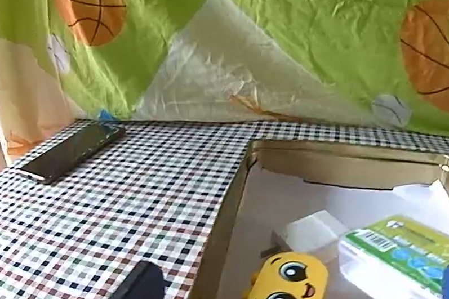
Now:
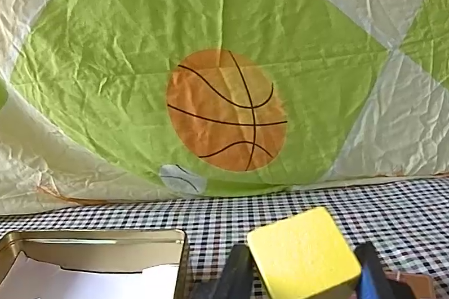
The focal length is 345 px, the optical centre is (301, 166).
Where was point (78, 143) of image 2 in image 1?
[293, 58]
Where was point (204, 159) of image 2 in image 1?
[422, 96]
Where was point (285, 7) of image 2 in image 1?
out of view
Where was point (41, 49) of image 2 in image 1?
out of view
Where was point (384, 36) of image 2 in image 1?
out of view
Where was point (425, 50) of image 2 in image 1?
out of view
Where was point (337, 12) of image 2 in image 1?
out of view
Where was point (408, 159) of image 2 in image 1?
out of view
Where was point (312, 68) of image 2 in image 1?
out of view
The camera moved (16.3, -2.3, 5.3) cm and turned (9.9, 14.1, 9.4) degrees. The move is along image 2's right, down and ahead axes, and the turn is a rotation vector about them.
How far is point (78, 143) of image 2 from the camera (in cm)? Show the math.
Same point in image 1: (293, 58)
Lens distortion: too large to triangulate
Estimated depth ≈ 39.0 cm
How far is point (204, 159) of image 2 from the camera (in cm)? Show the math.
Same point in image 1: (422, 96)
Lens distortion: too large to triangulate
Estimated depth ≈ 43.0 cm
